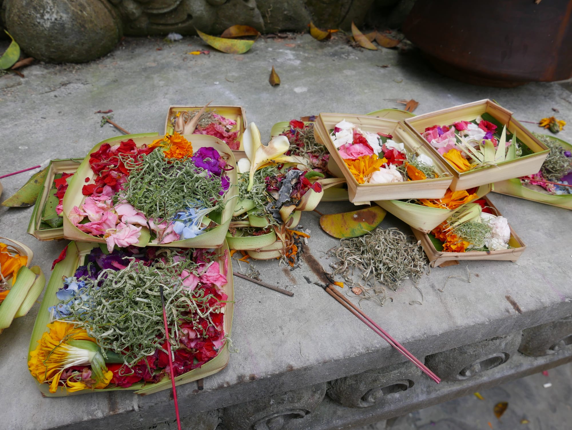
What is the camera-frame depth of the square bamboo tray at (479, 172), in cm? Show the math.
Edges: (405, 120), (548, 152)
Physical size across the view ≈ 17.9 cm
Apparent size = √((548 − 405)² + (152 − 120)²) = 147 px
Focal length ≈ 400 px
Distance = focal length × physical size / apparent size = 400 × 17.9 / 147 = 48.7 cm
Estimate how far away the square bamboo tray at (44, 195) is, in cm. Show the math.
Edges: (64, 159), (44, 240)
Physical size across the view ≈ 8.1 cm
Apparent size = √((64 − 44)² + (240 − 159)²) = 83 px
Distance = focal length × physical size / apparent size = 400 × 8.1 / 83 = 39.0 cm
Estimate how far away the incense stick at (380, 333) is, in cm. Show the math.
Edges: (325, 285), (440, 382)
Physical size across the view ≈ 14.3 cm
Apparent size = √((440 − 325)² + (382 − 285)²) = 150 px
Distance = focal length × physical size / apparent size = 400 × 14.3 / 150 = 38.1 cm
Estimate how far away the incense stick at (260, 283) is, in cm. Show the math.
Edges: (232, 272), (293, 294)
Physical size across the view ≈ 6.6 cm
Apparent size = √((293 − 232)² + (294 − 272)²) = 65 px
Distance = focal length × physical size / apparent size = 400 × 6.6 / 65 = 40.6 cm
